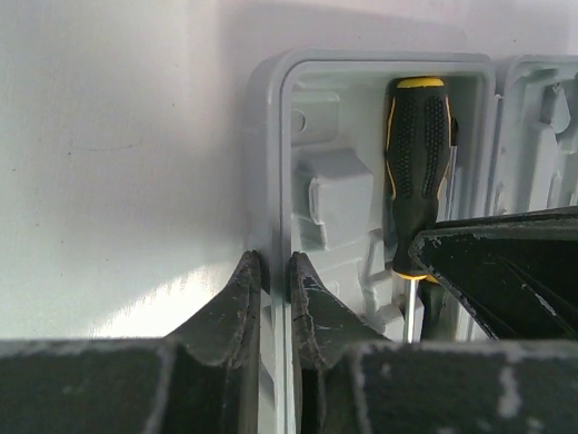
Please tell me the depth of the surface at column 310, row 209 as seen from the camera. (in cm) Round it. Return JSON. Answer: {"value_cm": 15}
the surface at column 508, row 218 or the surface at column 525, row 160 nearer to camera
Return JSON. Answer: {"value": "surface at column 508, row 218"}
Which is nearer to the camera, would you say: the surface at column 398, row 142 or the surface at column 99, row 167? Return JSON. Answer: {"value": "surface at column 99, row 167"}
